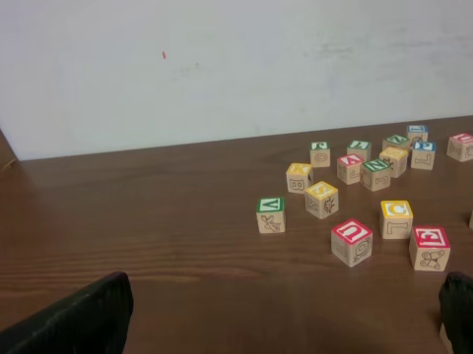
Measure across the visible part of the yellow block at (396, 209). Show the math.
Actual size ~ 2.9 cm
Endpoints: (381, 209), (410, 209)
Size in the image = 410 - 381 = 29 px
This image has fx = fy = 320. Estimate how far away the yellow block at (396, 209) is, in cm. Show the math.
Distance from the camera = focal length * actual size / size in the image = 320 * 2.9 / 29 = 32.0 cm
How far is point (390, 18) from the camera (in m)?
0.524
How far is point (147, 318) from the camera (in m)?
0.288
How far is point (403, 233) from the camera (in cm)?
33.6
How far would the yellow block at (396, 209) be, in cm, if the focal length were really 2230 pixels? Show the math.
Distance from the camera = focal length * actual size / size in the image = 2230 * 2.9 / 29 = 223.0 cm
